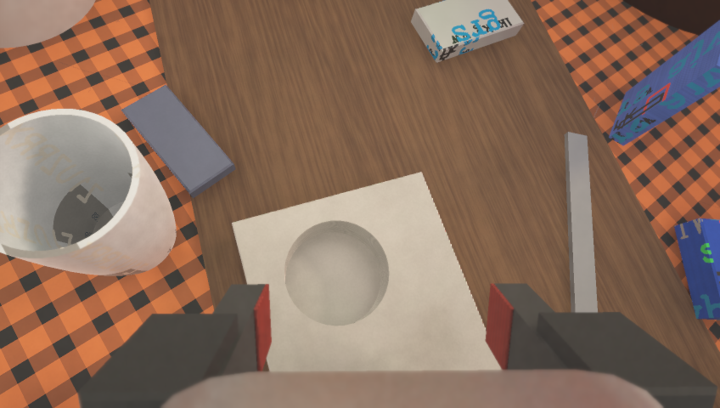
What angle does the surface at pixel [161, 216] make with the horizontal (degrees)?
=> 86
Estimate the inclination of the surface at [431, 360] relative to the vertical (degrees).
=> 90
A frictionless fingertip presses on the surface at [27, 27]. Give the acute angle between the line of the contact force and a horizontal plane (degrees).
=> 1
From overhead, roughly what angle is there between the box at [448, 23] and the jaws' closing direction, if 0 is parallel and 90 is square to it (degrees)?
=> 26
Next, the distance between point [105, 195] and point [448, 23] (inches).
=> 7.4
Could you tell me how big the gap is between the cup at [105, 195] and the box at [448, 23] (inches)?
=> 6.0
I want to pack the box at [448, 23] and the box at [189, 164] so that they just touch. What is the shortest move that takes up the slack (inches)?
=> 4.8
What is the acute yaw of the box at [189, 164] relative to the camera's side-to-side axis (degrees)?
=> 48
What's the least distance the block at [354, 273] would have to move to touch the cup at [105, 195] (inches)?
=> 0.9
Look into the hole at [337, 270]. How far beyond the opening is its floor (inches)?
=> 0.7
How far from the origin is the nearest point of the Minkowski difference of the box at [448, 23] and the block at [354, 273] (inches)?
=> 3.0
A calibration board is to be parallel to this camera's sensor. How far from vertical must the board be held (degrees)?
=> 69
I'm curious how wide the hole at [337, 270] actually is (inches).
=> 1.6
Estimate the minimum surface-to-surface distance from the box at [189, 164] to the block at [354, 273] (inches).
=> 1.0
